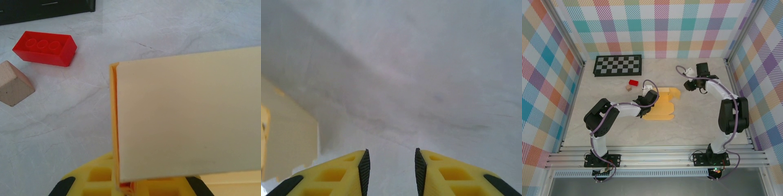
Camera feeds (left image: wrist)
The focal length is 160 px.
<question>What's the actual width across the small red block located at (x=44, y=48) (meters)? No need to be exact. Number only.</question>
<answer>0.04</answer>
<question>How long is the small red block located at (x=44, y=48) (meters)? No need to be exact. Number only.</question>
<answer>0.07</answer>
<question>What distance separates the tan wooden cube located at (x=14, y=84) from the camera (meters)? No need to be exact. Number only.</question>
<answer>0.16</answer>
